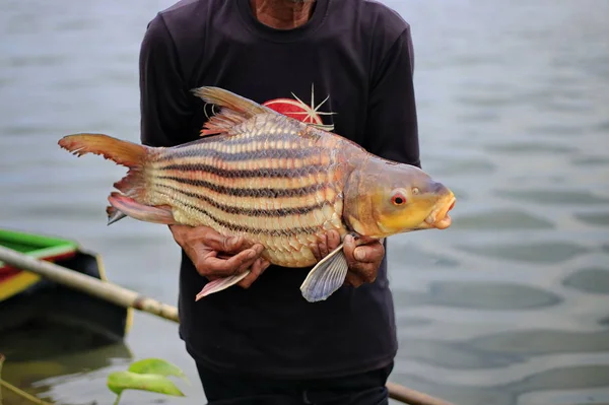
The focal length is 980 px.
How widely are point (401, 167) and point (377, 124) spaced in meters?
0.42

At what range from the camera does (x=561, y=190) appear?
886 cm

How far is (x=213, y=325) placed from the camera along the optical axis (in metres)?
2.55

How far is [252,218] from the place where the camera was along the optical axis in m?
2.19

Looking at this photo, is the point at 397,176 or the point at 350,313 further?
the point at 350,313

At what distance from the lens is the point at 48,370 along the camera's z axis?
18.0 ft

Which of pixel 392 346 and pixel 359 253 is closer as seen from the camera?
pixel 359 253

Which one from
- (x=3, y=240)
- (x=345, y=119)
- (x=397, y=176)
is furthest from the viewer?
(x=3, y=240)

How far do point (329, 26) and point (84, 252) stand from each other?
10.6 feet

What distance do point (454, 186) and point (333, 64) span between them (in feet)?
22.0

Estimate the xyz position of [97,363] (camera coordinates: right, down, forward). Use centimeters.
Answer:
(-117, 92, 559)

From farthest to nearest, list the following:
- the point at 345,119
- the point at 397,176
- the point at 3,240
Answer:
the point at 3,240, the point at 345,119, the point at 397,176

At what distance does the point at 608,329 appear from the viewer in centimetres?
656

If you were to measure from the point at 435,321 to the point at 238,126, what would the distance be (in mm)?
4575

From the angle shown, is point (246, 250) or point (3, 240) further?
point (3, 240)

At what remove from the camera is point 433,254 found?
24.6 feet

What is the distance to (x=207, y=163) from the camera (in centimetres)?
226

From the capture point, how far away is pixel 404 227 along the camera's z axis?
2.05m

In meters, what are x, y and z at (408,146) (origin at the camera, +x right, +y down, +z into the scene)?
(0.26, -0.14, 2.45)

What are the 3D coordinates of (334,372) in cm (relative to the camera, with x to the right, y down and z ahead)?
(8, 43, 250)

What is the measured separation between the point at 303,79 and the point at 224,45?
0.21 meters

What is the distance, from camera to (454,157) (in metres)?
9.71

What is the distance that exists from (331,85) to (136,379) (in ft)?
4.47
